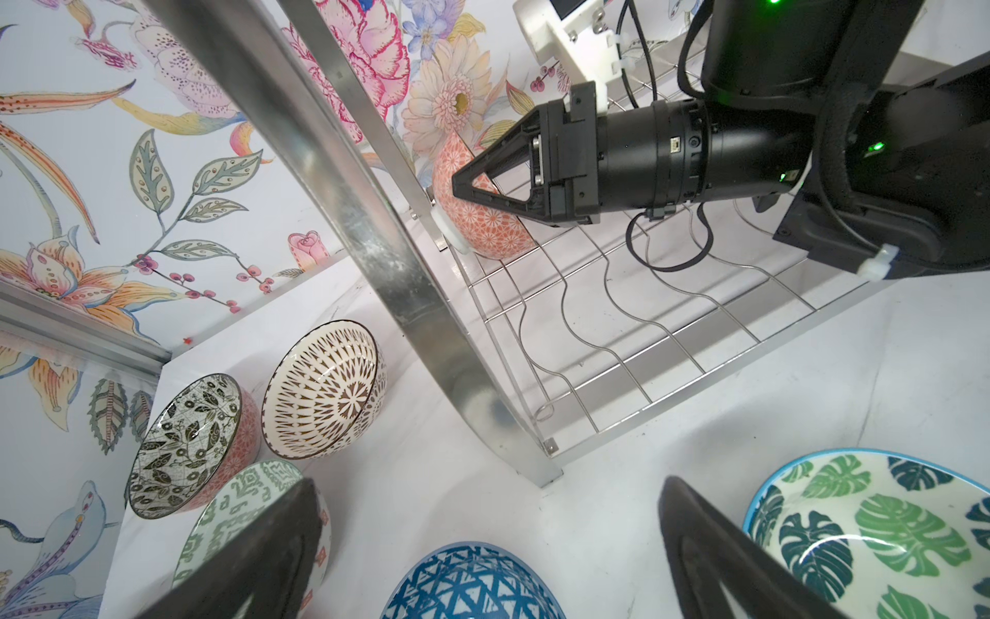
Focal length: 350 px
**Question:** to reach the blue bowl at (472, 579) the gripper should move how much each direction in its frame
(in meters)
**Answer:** Left by 0.009 metres, then down by 0.141 metres, then forward by 0.053 metres

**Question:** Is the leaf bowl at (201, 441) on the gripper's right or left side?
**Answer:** Left

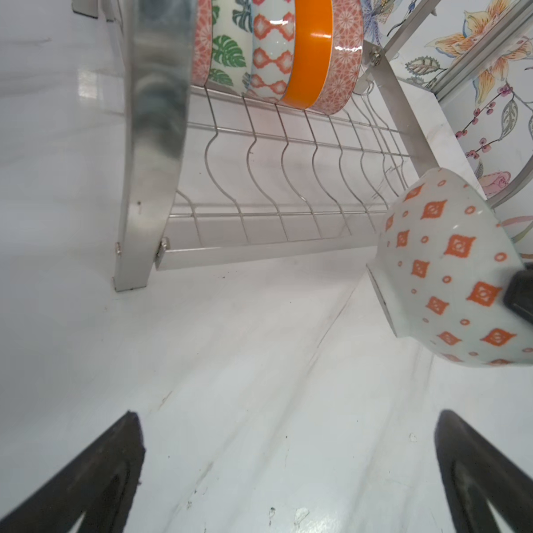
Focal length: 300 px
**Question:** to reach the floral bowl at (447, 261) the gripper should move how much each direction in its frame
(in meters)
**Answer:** Right by 0.076 metres, then up by 0.023 metres, then forward by 0.064 metres

